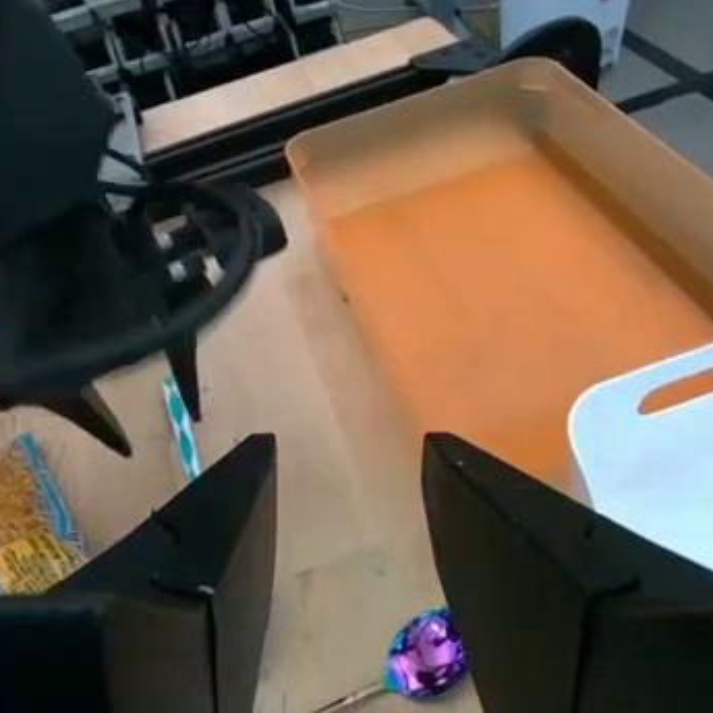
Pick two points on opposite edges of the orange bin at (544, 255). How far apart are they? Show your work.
Real size ≈ 19.1 cm
Edge pixels: (380, 360), (659, 142)
Size in pixels = sqrt((659 - 380)^2 + (360 - 142)^2) = 354 px
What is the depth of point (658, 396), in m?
0.273
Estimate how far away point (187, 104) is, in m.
0.630
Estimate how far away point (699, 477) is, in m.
0.296
